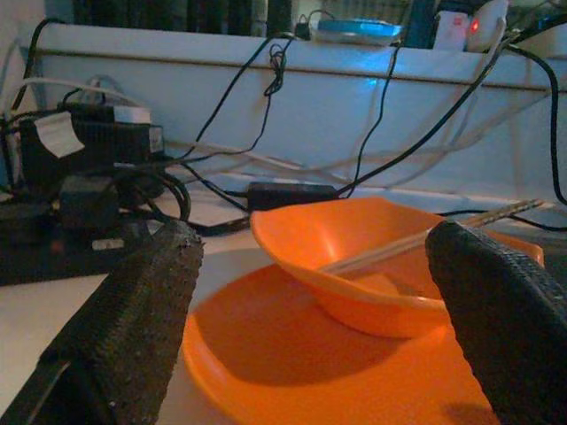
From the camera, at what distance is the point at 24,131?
16.68 inches

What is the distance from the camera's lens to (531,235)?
19.76 inches

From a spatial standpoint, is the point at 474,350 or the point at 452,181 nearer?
the point at 474,350

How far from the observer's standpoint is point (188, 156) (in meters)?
0.55

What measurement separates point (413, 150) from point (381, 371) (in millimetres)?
330

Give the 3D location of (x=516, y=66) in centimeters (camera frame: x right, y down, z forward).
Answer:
(31.0, -19.7, 47.3)

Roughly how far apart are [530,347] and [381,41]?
476mm

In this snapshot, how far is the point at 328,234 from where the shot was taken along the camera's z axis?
328 millimetres

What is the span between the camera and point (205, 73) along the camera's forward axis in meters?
0.52

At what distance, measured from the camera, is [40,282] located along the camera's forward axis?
30.0 centimetres

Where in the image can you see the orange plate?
(292,373)

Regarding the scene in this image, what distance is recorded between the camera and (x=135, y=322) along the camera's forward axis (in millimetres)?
64

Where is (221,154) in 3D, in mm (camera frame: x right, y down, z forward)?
(-96, -91, 551)

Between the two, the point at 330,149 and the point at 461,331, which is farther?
the point at 330,149

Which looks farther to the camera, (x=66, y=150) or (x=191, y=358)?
(x=66, y=150)

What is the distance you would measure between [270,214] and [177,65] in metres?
0.34

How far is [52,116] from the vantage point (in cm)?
41.5

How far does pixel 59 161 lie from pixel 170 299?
447 mm
